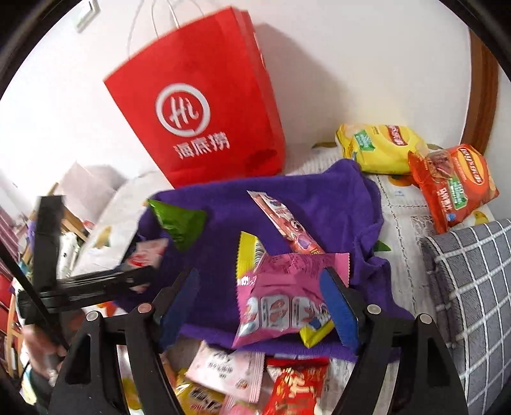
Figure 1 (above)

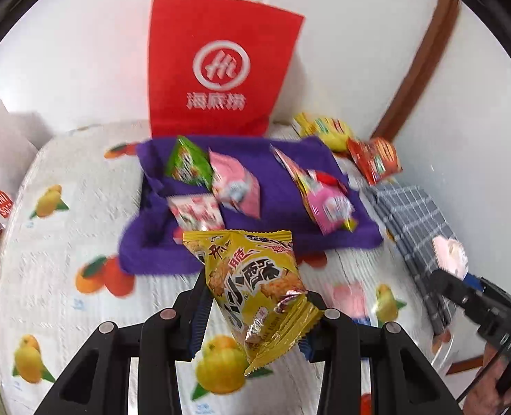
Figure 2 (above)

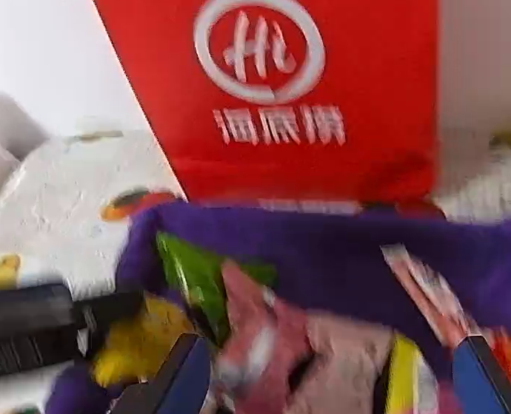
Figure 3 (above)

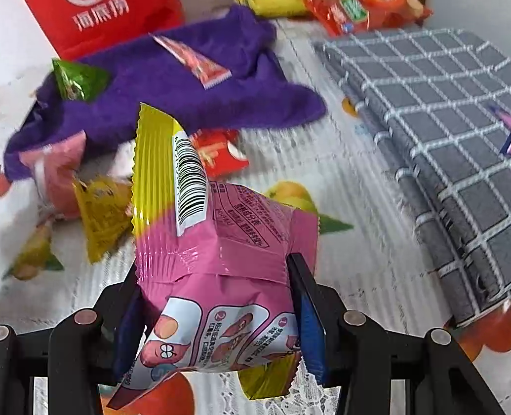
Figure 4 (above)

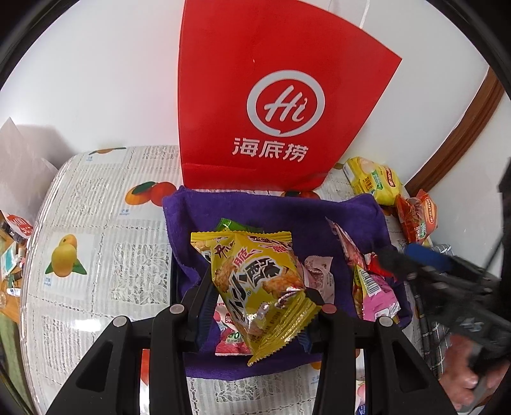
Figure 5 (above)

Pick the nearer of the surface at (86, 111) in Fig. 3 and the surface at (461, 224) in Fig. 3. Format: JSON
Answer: {"value": "surface at (461, 224) in Fig. 3"}
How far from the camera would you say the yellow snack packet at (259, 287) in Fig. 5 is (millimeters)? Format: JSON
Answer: {"value_mm": 80}
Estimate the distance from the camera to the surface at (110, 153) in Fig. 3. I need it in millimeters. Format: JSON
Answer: {"value_mm": 518}
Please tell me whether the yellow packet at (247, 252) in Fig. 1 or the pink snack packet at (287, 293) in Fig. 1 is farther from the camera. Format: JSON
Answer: {"value": "yellow packet"}
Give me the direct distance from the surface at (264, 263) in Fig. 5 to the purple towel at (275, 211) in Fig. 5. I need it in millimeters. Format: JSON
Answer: {"value_mm": 185}
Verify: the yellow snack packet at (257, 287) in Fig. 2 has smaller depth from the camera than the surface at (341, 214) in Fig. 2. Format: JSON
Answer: {"value": true}
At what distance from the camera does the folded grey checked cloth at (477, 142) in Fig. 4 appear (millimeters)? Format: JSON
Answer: {"value_mm": 212}
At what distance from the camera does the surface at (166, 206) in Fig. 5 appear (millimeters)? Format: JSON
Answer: {"value_mm": 222}
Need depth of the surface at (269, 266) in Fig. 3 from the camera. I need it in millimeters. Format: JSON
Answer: {"value_mm": 331}
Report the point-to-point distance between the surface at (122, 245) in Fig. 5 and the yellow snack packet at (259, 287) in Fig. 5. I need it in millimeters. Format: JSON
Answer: {"value_mm": 217}
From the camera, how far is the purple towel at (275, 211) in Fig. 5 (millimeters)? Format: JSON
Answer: {"value_mm": 267}
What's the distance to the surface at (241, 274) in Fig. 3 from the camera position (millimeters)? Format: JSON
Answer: {"value_mm": 286}
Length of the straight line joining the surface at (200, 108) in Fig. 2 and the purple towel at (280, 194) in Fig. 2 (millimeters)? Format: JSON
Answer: {"value_mm": 198}
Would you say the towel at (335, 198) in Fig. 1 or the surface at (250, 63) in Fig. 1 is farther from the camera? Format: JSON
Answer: {"value": "towel at (335, 198) in Fig. 1"}
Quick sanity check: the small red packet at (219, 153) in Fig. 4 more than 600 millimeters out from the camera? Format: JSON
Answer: {"value": false}
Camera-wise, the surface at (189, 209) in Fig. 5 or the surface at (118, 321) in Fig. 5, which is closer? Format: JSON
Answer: {"value": "surface at (118, 321) in Fig. 5"}
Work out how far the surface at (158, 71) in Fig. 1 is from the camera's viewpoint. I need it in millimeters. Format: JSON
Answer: {"value_mm": 180}
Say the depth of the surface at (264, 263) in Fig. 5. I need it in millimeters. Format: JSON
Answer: {"value_mm": 87}
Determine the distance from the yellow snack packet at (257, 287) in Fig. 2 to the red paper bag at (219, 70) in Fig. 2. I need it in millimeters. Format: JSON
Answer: {"value_mm": 315}
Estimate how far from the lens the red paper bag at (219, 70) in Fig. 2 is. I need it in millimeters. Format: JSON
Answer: {"value_mm": 273}
